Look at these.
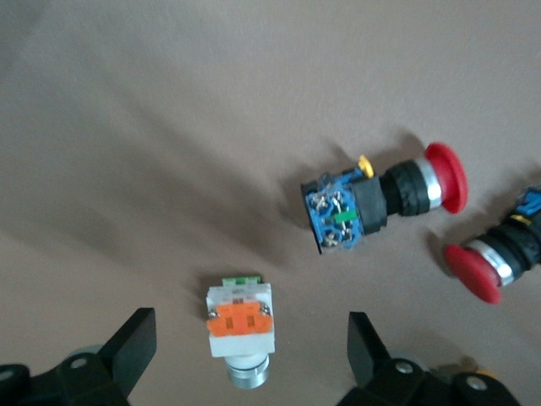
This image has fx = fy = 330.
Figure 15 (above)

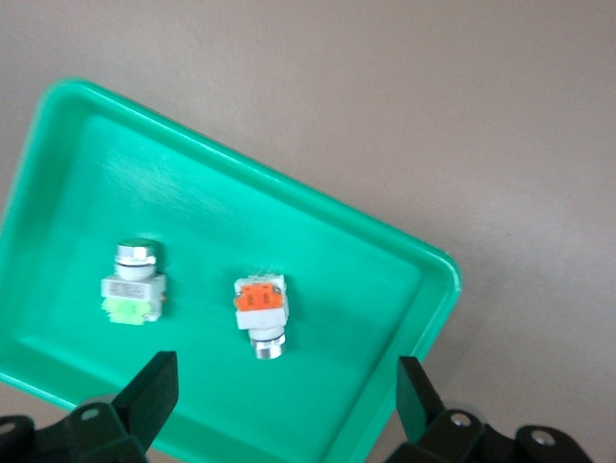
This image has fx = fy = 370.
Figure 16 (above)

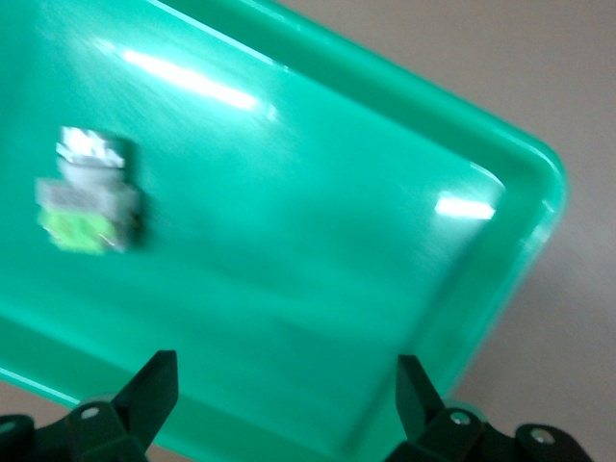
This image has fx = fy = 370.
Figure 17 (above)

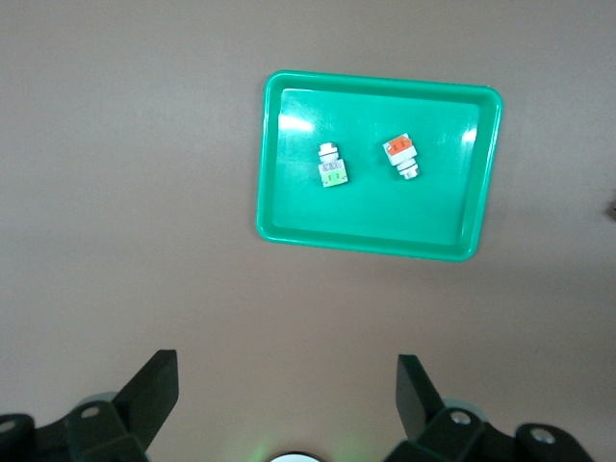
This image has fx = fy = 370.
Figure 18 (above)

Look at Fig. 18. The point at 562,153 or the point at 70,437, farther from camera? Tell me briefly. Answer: The point at 562,153 is the more distant one.
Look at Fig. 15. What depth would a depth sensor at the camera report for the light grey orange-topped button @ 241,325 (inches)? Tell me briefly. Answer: I'd say 6.9 inches.
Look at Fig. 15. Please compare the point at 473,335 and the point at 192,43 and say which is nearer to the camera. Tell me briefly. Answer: It looks like the point at 192,43 is nearer.
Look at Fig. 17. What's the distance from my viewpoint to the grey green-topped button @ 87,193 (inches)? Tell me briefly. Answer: 7.4 inches, roughly.
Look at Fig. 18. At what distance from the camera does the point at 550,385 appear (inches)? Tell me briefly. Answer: The depth is 24.4 inches.
